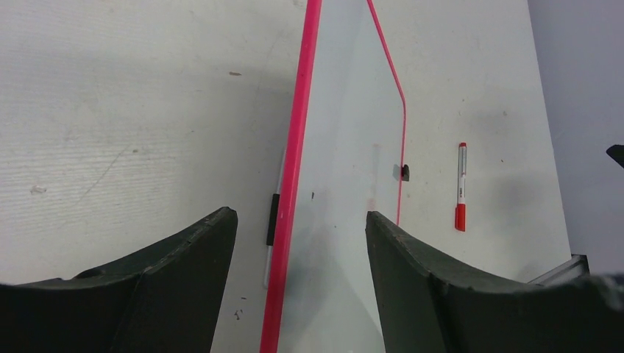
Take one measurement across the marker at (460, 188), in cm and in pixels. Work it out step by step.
Actual size ≈ 14.1 cm
Endpoints: (460, 230), (461, 143)
Apparent size = √((461 − 460)² + (230 − 143)²) = 87 px
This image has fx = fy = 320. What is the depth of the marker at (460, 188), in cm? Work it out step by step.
Distance from the camera = focal length × actual size ÷ apparent size = 320 × 14.1 ÷ 87 = 51.9 cm
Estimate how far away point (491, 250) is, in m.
0.527
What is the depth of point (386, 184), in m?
0.319
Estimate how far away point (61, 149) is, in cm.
24.4
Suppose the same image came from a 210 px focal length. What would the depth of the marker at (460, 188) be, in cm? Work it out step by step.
Distance from the camera = focal length × actual size ÷ apparent size = 210 × 14.1 ÷ 87 = 34.0 cm
